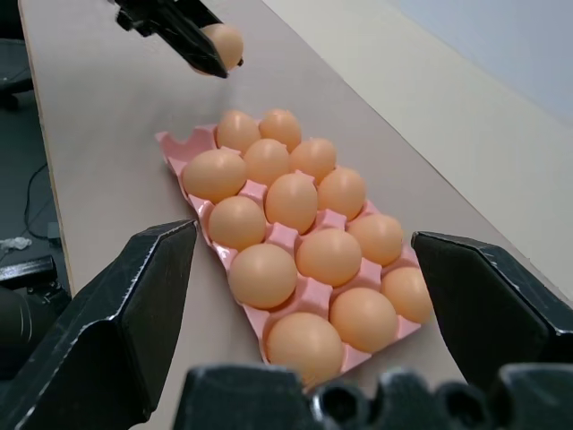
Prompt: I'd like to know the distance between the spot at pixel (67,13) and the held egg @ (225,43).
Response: 291 millimeters

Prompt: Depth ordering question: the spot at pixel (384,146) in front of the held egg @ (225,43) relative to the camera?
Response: nope

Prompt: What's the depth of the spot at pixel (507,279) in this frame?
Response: 66 millimeters

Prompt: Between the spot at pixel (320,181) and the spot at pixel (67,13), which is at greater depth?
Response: the spot at pixel (67,13)

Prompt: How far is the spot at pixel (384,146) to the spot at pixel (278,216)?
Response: 221 millimeters

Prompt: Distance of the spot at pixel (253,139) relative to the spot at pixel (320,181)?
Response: 69 millimeters

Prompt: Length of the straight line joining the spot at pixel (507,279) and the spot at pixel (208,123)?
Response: 343 millimeters

